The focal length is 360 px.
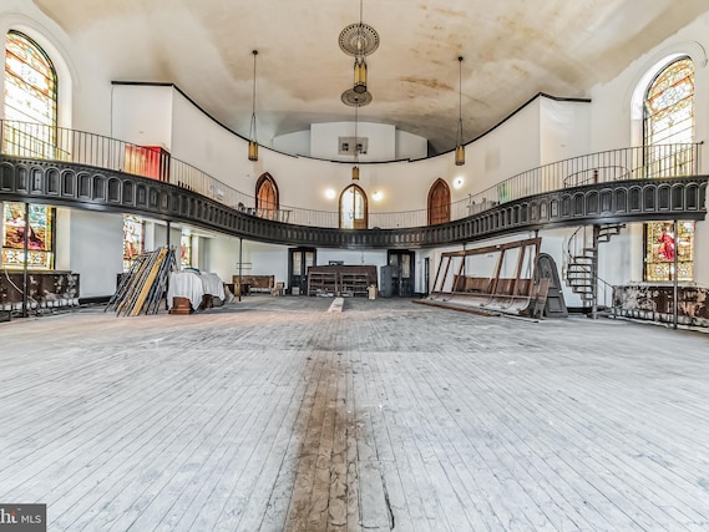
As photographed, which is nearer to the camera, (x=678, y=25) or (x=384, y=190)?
(x=678, y=25)

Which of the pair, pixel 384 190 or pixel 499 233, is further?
pixel 384 190

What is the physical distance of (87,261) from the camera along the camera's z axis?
1001 cm

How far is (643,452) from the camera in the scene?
6.25ft

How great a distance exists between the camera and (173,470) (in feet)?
5.53

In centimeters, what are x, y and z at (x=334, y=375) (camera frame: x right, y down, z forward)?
(-19, 104, 337)

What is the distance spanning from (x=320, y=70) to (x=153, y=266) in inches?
361

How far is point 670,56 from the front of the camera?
8549 millimetres

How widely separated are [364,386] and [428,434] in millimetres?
999

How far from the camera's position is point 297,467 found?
5.61ft

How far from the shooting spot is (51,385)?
117 inches

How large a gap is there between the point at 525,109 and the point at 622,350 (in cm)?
961

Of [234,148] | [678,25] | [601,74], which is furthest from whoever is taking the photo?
[234,148]

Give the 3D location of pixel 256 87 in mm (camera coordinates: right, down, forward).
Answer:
(-3846, -6982, 13982)

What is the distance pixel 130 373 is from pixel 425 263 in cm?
1651

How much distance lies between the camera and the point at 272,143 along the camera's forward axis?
1914 centimetres

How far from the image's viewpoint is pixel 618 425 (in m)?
2.27

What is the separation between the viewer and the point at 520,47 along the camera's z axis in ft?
34.6

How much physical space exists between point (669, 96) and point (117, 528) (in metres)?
12.6

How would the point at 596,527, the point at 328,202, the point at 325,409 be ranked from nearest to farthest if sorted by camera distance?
1. the point at 596,527
2. the point at 325,409
3. the point at 328,202

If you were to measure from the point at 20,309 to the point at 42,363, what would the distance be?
609 centimetres

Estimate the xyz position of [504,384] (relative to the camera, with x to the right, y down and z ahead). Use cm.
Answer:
(133, 105, 314)

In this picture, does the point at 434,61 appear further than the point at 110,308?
Yes
